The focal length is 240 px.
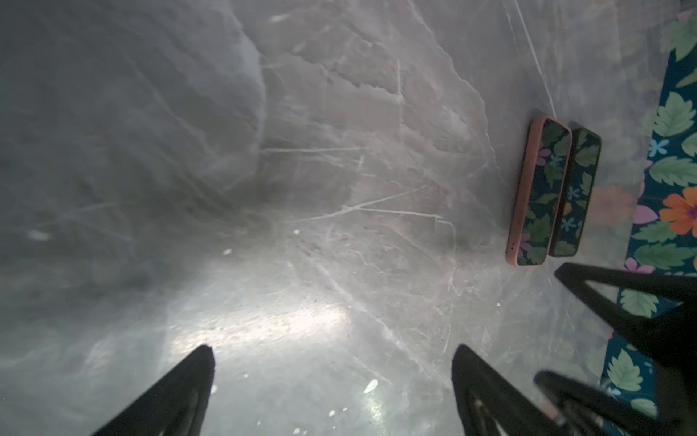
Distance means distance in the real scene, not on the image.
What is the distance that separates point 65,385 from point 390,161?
0.203 meters

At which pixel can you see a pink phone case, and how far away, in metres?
[521, 197], 0.256 metres

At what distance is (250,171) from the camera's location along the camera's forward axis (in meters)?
0.130

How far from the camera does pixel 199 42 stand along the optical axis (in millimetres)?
112

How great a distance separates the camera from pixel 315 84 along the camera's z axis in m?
0.141

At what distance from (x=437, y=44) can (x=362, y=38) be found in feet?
0.225

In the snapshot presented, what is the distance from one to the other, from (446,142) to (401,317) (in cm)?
14.0

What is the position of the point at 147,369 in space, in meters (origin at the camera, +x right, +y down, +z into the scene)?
(-0.092, 0.069, 0.120)

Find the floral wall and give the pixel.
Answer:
(676, 169)

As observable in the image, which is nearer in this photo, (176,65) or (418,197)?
(176,65)

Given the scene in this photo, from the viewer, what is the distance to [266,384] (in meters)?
0.151

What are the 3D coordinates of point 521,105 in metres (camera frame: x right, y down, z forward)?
(0.188, -0.107, 0.243)

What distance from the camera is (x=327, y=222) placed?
15.6 centimetres

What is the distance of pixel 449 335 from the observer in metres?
0.236

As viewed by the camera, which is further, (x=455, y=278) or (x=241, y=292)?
(x=455, y=278)

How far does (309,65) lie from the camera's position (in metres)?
0.137

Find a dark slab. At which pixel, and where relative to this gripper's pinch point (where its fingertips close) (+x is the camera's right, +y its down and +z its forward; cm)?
(578, 197), offset (31.0, -7.9, 21.2)

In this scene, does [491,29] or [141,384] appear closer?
[141,384]

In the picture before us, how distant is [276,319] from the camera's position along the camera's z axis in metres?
0.149

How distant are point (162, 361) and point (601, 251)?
0.618 m
